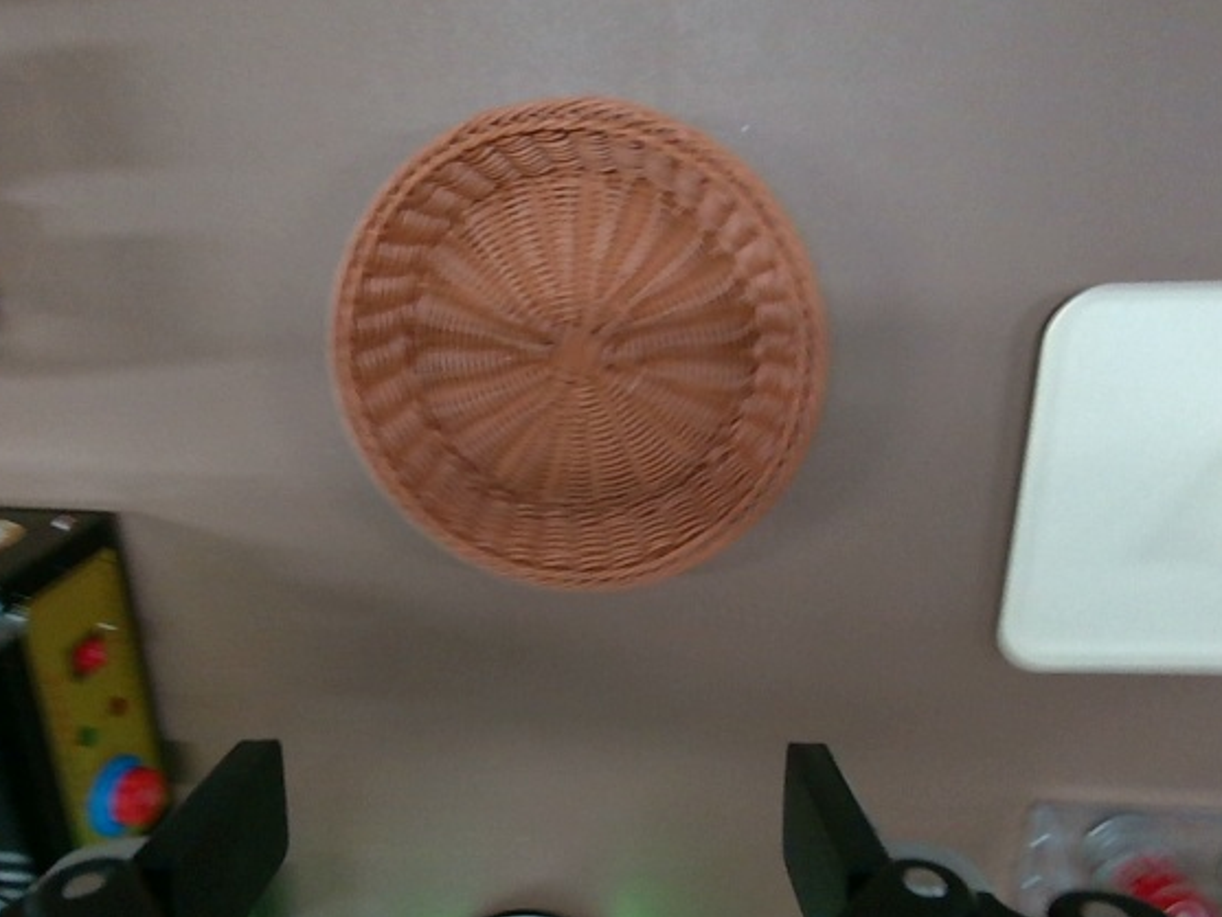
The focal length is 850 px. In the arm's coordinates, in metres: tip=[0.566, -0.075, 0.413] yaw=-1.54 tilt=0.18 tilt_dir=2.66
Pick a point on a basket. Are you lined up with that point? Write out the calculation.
Basket: at (582, 341)
Spot straight below the gripper: (637, 364)
Error right in the picture ≈ -0.035 m
Error up in the picture ≈ 0.015 m
Picture right, in the arm's axes = (cos(yaw), sin(yaw)) = (cos(-1.54), sin(-1.54)) = (0.031, -1.000)
Picture up, in the arm's axes = (-sin(yaw), cos(yaw)) = (1.000, 0.031)
Move = error right × picture right + error up × picture up = -0.035 × (0.031, -1.000) + 0.015 × (1.000, 0.031) = (0.014, 0.035) m
New position = tip + move = (0.566, -0.075) + (0.014, 0.035) = (0.580, -0.040) m
Length of the move = √(0.014² + 0.035²) = 0.038 m
Lined up (within 0.02 m)? 0.038 ≥ 0.02, so no
